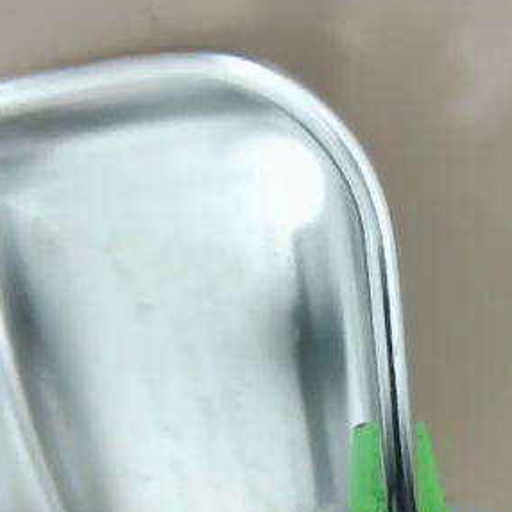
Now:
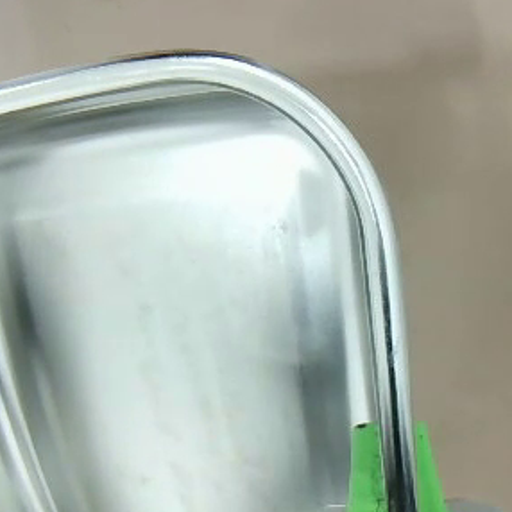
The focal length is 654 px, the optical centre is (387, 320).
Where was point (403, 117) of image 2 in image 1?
[456, 272]
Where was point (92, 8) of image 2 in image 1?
out of view
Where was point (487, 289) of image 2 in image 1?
out of view
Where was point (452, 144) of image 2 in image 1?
out of view
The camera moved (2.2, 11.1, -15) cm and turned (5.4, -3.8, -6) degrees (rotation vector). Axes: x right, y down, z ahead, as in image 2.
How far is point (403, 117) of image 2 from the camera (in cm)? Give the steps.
Match in image 1: (456, 272)
Lens distortion: too large to triangulate
Depth ≈ 32.5 cm
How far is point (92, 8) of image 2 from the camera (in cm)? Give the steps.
Match in image 1: out of view, so can't triangulate
Depth ≈ 32.3 cm
